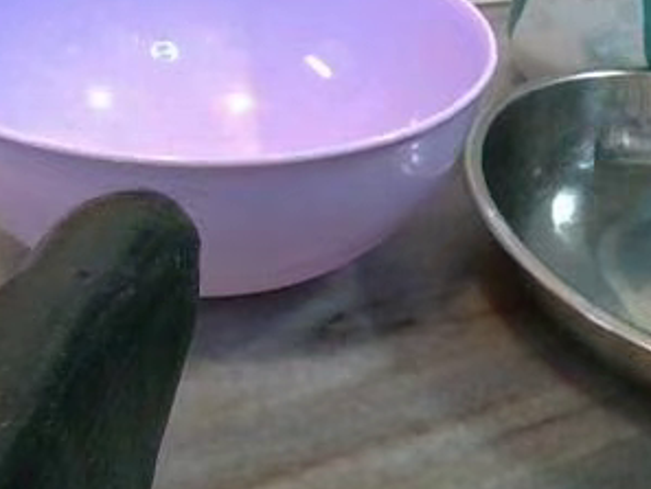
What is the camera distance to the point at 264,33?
0.27 meters

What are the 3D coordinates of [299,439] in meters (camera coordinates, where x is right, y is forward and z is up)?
(-0.005, 0.195, -0.042)

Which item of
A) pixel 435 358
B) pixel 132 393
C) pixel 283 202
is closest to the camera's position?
pixel 132 393

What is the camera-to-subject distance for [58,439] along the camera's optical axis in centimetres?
6.7

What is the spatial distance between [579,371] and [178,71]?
142 millimetres

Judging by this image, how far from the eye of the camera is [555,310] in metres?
0.20

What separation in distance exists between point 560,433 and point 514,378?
0.72 inches

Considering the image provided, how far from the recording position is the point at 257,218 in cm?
17.6

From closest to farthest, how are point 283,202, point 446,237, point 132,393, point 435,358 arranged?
point 132,393, point 283,202, point 435,358, point 446,237

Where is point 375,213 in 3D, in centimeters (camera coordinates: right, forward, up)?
(1.1, 19.3, 0.7)

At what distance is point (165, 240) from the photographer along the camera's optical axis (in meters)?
0.09

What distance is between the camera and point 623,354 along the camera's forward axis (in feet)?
0.63

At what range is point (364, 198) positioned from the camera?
184 mm

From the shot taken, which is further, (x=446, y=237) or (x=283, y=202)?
(x=446, y=237)

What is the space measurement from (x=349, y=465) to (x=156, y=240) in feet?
0.37

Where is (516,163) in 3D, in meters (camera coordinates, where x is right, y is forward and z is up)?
(0.055, 0.253, 0.023)

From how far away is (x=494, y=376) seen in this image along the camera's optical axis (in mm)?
213

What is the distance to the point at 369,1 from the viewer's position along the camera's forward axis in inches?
10.22

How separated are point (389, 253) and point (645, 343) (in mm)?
81

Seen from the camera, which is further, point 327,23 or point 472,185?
point 327,23

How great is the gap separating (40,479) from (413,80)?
7.55 inches

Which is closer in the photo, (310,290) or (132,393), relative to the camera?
(132,393)

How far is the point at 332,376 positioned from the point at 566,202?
0.306 ft
